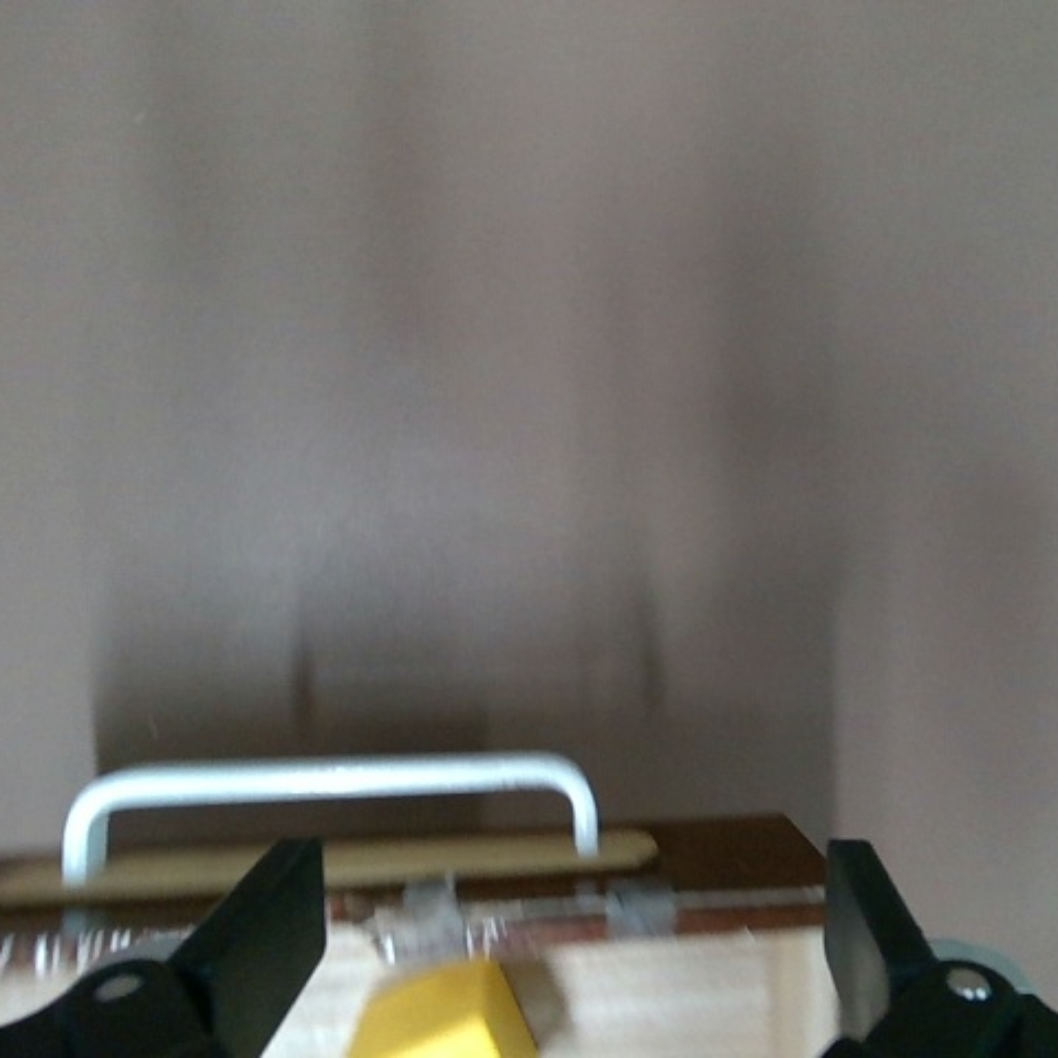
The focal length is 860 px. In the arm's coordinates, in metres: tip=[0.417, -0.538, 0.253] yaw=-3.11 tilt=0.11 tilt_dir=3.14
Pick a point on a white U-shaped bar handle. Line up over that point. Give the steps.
White U-shaped bar handle: at (470, 772)
Where the gripper would land: (553, 616)
Gap right in the image ≈ -0.036 m
Gap up in the image ≈ -0.046 m
Image right, in the arm's axes = (cos(yaw), sin(yaw)) = (cos(-3.11), sin(-3.11)) = (-1.000, -0.032)
Image up, in the arm's axes = (-sin(yaw), cos(yaw)) = (0.032, -1.000)
Move = gap right × image right + gap up × image up = -0.036 × (-1.000, -0.032) + (-0.046) × (0.032, -1.000) = (0.035, 0.047) m
Goal = tip + move = (0.417, -0.538) + (0.035, 0.047) = (0.452, -0.491) m
Distance to move = √(0.035² + 0.047²) = 0.059 m
Already lined up (within 0.02 m)? 0.059 ≥ 0.02, so no
